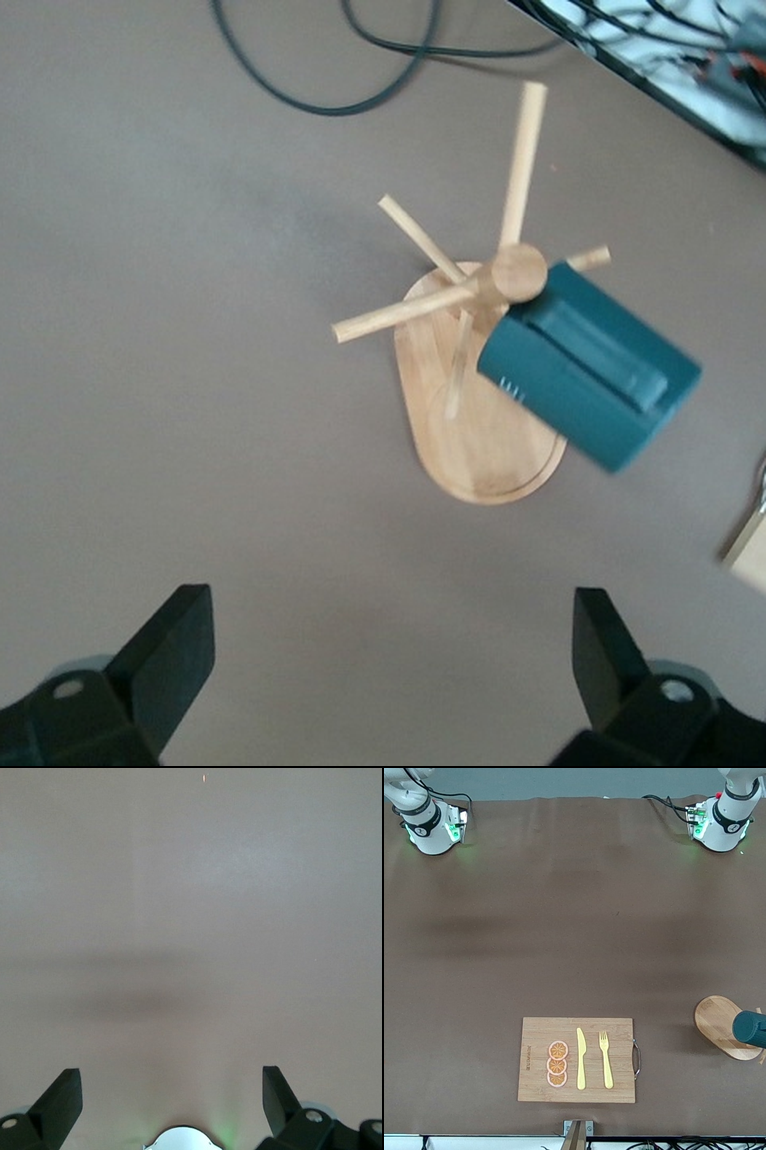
Prompt: Left of the end effector or right of it, where's the dark teal cup at (590, 366)?
Response: right

Prompt: How far must you still advance to be level with the dark teal cup at (590, 366), in centimeters? Leave out the unit.
Response: 14.1

Prompt: Which way in the onboard image, up or down, gets the tool pointing at the dark teal cup at (590, 366)?
Response: up

